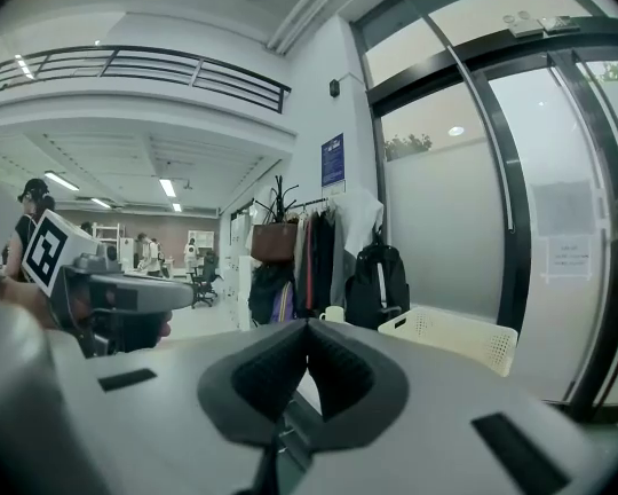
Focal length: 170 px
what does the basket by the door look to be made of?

Plastic

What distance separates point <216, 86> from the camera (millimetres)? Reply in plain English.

Point <216, 86> is at a depth of 1534mm.

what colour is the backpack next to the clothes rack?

Black

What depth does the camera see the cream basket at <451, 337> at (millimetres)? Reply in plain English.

Relative to the camera, the cream basket at <451, 337> sits at a depth of 455mm.

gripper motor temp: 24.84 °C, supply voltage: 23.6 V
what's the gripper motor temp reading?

24.84 °C

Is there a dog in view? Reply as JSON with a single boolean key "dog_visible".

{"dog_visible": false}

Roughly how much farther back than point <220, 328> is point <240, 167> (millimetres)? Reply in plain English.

Along the optical axis, point <240, 167> is offset behind point <220, 328> by 461mm.

